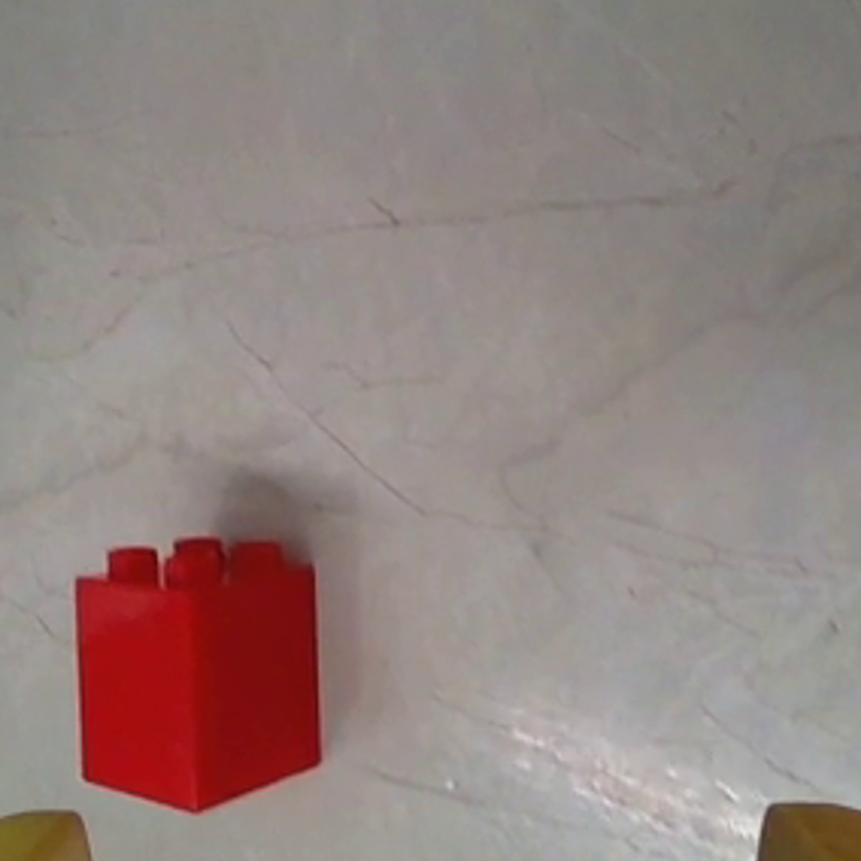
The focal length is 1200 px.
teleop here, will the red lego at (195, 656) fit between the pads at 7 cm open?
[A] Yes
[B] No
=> [A]
